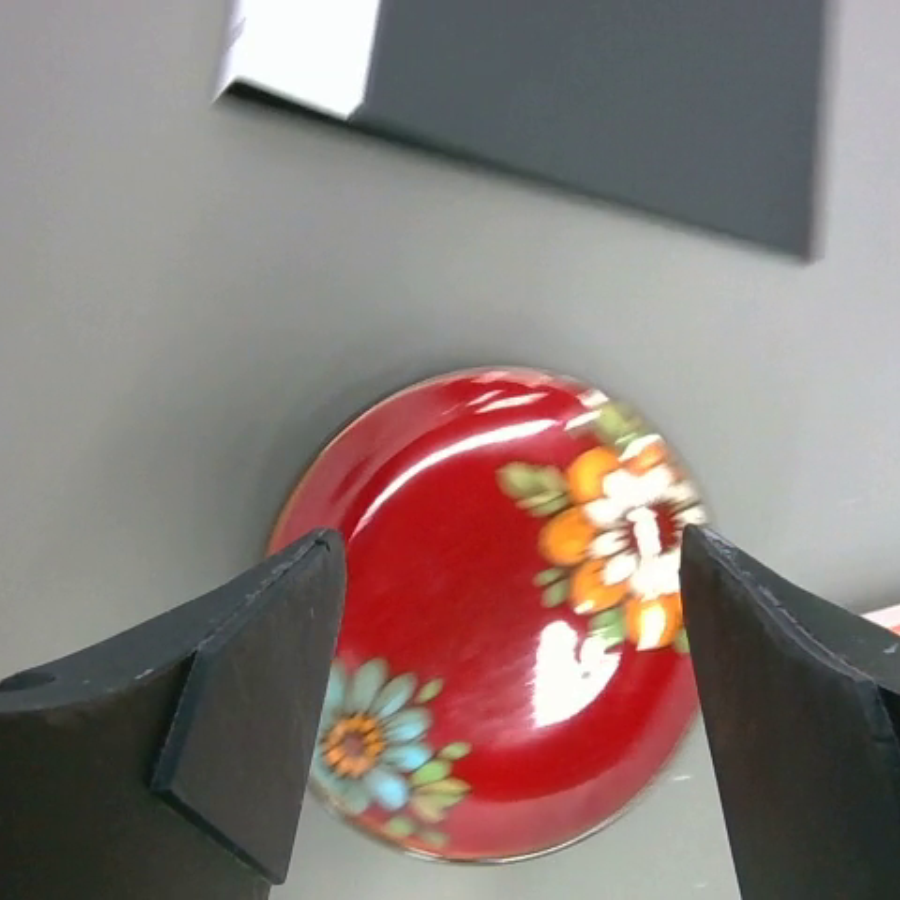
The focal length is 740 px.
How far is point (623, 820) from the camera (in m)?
0.260
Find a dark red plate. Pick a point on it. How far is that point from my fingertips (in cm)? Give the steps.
Where the fingertips would meet: pixel (509, 545), depth ≈ 14.9 cm
Dark red plate: pixel (495, 600), depth ≈ 24.3 cm
Forward = object depth − fingertip depth = 24.3 − 14.9 = 9.4 cm
Right of the fingertips ≈ -0.4 cm
Down from the fingertips ≈ 3.0 cm
Straight-line distance = √(forward² + right² + down²) = √(9.4² + (-0.4)² + 3.0²) = 9.9 cm
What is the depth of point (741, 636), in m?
0.107
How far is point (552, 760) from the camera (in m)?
0.242
